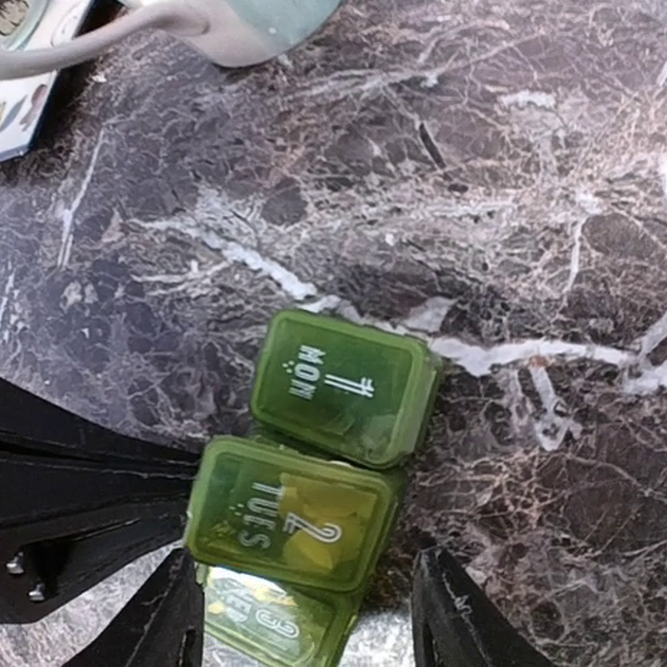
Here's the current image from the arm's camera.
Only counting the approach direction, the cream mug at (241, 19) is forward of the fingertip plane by 0.111 metres.
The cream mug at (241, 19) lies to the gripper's left.
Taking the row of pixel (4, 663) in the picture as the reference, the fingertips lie above it.
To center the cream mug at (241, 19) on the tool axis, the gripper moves 0.023 metres to the left and 0.117 metres up.
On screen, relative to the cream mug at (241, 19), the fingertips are lower.
